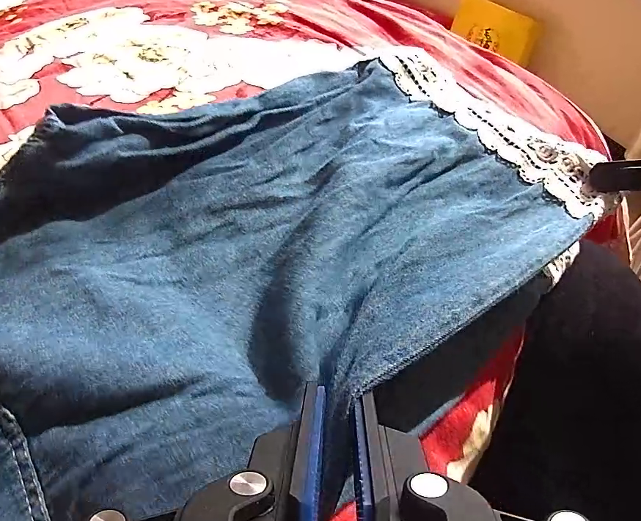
Euclidean distance point (180, 310) to the pants at (190, 231) - 4 centimetres
point (414, 353) vs the pants at (190, 231) nearer - point (414, 353)
nearer of point (455, 258) and point (47, 328) - point (47, 328)
point (61, 135) camera depth - 16 centimetres
camera proximity point (264, 164) vs point (180, 310) - point (180, 310)
point (625, 417) distance from point (455, 258) - 17 centimetres
